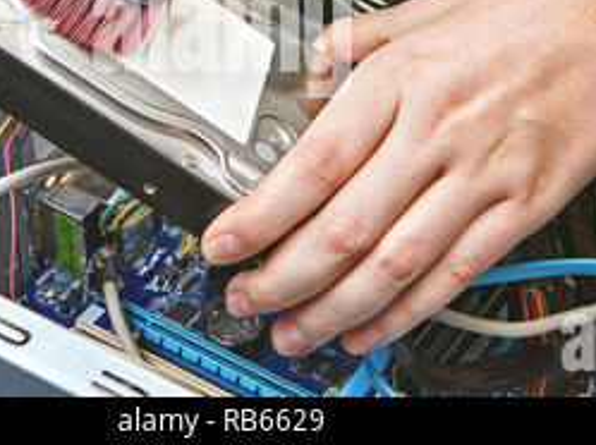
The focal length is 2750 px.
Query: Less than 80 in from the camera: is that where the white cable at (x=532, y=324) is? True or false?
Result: True.
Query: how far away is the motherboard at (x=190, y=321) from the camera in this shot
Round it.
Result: 40 in.
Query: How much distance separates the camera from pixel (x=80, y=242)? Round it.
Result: 40 in.
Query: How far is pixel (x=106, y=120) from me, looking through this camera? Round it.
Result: 37 in.
